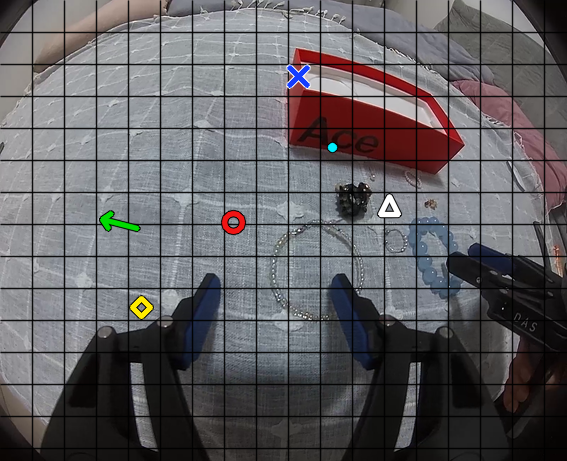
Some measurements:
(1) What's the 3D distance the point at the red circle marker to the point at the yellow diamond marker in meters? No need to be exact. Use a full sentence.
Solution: The vector from the point at the red circle marker to the point at the yellow diamond marker has a length of 0.08 m.
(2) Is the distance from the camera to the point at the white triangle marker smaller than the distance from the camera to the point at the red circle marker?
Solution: No.
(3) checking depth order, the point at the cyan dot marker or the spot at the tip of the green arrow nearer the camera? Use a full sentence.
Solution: Measured from the camera, the closer of the point at the cyan dot marker and the spot at the tip of the green arrow is the spot at the tip of the green arrow.
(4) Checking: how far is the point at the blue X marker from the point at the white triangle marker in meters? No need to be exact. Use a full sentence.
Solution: The 3D distance between the point at the blue X marker and the point at the white triangle marker comes to 0.13 m.
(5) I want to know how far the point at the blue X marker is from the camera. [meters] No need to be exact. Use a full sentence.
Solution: The range from the camera to the point at the blue X marker is 0.15 m.
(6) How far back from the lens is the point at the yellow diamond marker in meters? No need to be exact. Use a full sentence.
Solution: Along the camera's viewing axis, the point at the yellow diamond marker is 0.11 m out.
